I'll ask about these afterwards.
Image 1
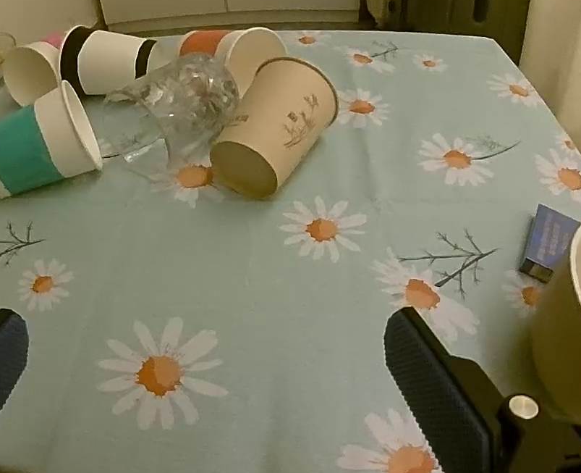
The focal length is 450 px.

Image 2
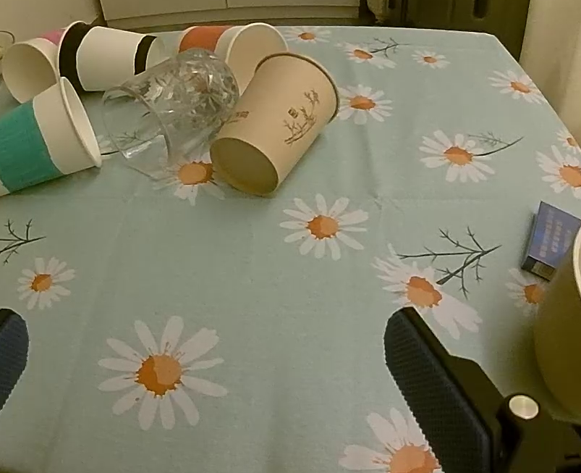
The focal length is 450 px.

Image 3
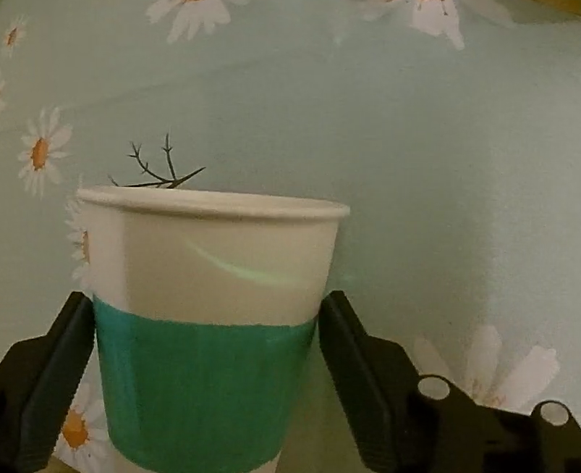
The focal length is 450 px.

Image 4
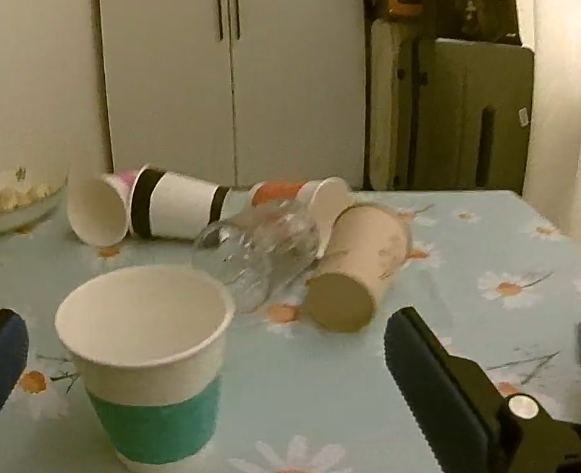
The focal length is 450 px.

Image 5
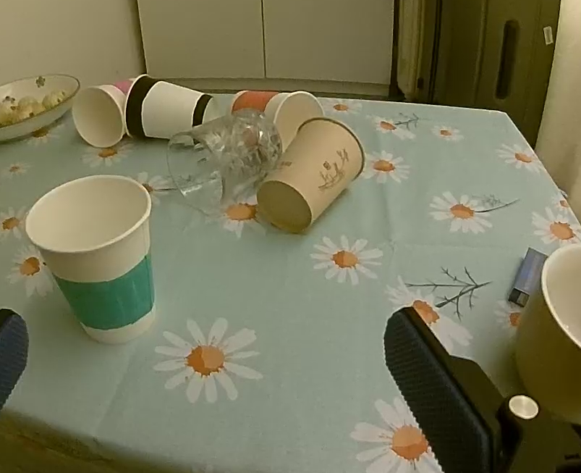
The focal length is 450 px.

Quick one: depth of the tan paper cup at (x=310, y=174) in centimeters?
34.0
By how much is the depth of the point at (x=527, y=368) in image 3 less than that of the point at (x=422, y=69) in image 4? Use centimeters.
103.8
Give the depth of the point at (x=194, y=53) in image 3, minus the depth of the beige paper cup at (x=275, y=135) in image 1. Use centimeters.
-9.6
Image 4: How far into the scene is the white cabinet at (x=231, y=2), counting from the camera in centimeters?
144.4
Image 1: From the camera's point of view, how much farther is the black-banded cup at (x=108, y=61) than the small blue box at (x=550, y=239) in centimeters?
10.2
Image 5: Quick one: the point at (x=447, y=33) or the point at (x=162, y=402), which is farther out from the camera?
point at (x=447, y=33)
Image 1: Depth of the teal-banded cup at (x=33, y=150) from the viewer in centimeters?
27.0
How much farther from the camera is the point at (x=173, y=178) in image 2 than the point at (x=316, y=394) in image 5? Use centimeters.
6.2
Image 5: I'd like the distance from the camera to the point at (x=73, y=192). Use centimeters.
25.1
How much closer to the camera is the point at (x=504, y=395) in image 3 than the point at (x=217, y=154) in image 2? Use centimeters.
16.2
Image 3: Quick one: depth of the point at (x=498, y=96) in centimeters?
12.4
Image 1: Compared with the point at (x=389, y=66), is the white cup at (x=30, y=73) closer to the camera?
Yes.
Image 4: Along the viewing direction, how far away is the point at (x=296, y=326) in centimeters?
32.1
